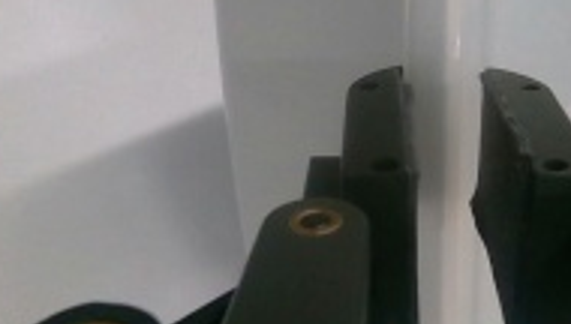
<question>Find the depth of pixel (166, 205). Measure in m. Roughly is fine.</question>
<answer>0.19 meters, roughly.</answer>
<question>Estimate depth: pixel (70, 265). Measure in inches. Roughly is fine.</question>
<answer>Looks like 7 inches.</answer>
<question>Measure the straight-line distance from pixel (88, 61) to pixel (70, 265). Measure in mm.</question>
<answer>Straight line: 61 millimeters.</answer>
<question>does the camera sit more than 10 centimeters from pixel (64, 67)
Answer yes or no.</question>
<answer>Yes.</answer>
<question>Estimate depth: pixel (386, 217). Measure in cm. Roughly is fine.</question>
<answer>I'd estimate 8 centimeters.</answer>
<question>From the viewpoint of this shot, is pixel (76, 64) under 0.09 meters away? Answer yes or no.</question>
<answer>No.</answer>
